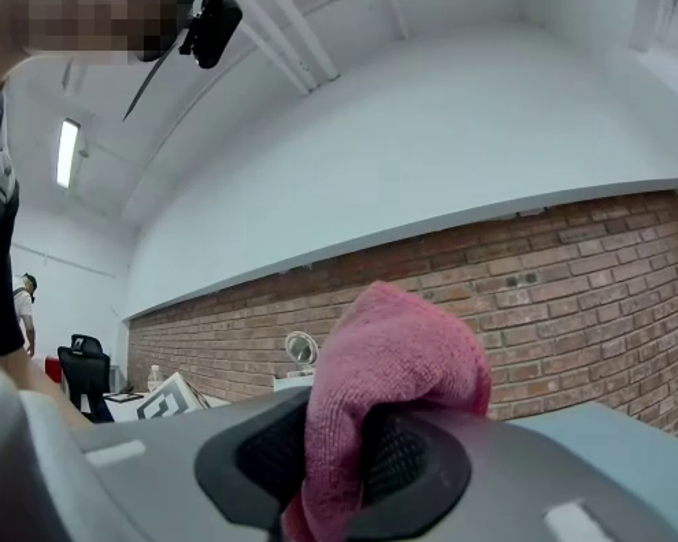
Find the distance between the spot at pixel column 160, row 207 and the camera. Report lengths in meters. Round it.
The spot at pixel column 160, row 207 sits about 2.46 m away.
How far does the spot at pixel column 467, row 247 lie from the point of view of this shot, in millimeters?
Close to 660 mm.
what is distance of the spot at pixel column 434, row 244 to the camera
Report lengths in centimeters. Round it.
It's 72 cm away.
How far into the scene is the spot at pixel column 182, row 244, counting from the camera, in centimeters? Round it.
That's 150 cm.
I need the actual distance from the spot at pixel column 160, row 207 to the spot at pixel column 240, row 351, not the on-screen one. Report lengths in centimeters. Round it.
Close to 291 cm.
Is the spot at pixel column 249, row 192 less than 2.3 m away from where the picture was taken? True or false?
true
